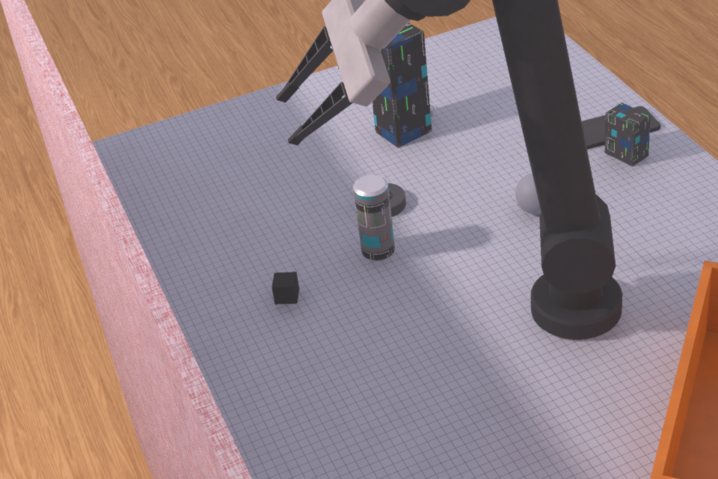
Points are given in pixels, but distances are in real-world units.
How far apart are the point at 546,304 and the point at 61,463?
137.8cm

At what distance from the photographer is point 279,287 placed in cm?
189.6

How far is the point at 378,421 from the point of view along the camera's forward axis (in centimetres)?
171.0

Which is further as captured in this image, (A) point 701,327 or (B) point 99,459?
(B) point 99,459

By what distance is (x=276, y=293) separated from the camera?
6.249 ft

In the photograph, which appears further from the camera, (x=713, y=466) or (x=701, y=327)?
(x=701, y=327)

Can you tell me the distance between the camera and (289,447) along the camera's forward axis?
1691 millimetres

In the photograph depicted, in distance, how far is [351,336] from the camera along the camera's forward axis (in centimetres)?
184.7

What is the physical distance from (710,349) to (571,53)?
826 millimetres

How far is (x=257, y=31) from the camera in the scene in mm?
4166

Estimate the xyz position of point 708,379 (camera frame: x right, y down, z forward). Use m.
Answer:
(0.472, 0.188, 1.704)

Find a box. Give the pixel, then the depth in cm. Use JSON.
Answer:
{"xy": [404, 90], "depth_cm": 215.2}

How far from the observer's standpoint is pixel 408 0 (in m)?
1.459

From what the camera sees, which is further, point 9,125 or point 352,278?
point 9,125

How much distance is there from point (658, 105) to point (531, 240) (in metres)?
1.759

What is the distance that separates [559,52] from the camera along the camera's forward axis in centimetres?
154.7

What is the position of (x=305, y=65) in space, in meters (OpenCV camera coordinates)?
(-0.070, -0.229, 1.660)

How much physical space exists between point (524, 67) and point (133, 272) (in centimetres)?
54.9
